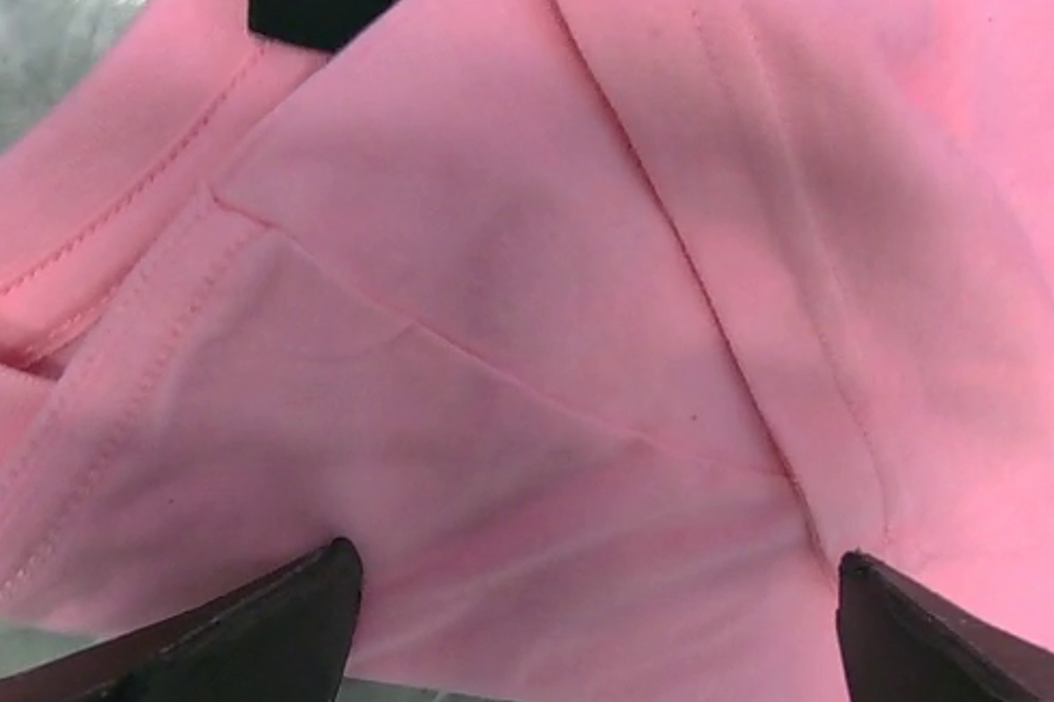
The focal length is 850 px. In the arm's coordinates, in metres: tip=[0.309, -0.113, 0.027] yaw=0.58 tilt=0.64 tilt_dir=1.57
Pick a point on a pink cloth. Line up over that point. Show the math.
Pink cloth: at (659, 277)
Spot straight below the gripper: (561, 529)
Gap right in the picture ≈ 0.019 m
Gap up in the picture ≈ 0.047 m
Picture right, in the arm's axes = (cos(yaw), sin(yaw)) = (cos(0.58), sin(0.58)) = (0.836, 0.548)
Picture up, in the arm's axes = (-sin(yaw), cos(yaw)) = (-0.548, 0.836)
Move = gap right * picture right + gap up * picture up = 0.019 * (0.836, 0.548) + 0.047 * (-0.548, 0.836) = (-0.010, 0.050) m
Goal = tip + move = (0.309, -0.113) + (-0.010, 0.050) = (0.299, -0.063) m
Distance to move = sqrt((-0.010)^2 + 0.050^2) = 0.051 m
Already lined up (within 0.02 m)? 0.051 >= 0.02, so no
